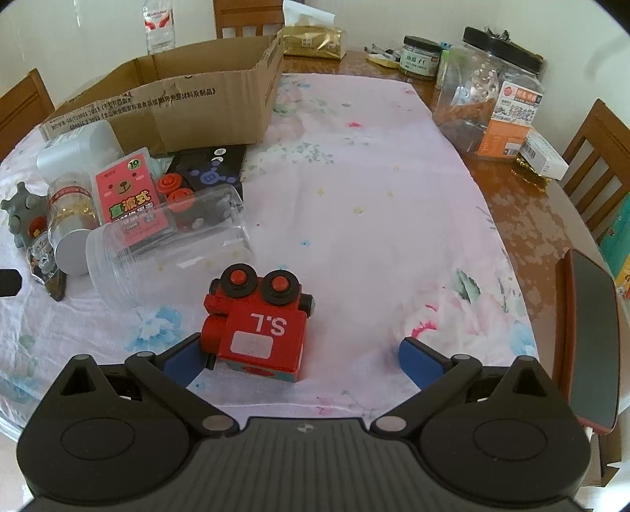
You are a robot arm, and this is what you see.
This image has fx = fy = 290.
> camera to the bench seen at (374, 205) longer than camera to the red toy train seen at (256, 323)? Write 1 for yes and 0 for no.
1
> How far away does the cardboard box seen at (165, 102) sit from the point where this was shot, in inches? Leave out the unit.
7.9
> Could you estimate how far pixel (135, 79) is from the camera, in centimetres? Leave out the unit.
34.7
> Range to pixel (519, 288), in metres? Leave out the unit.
0.174
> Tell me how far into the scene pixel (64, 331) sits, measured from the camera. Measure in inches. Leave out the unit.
5.8
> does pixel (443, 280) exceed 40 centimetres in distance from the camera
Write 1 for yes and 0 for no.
0
